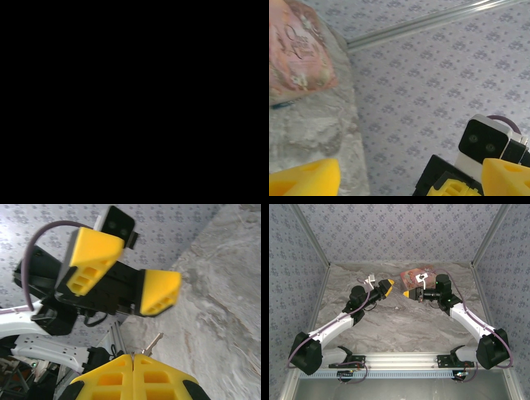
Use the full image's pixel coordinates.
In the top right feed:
The left/right displacement of the pink box at pixel (275, 46) relative to the tool tip is 20 cm to the left.
From the lens, the pink box at pixel (275, 46) is about 31 cm away.
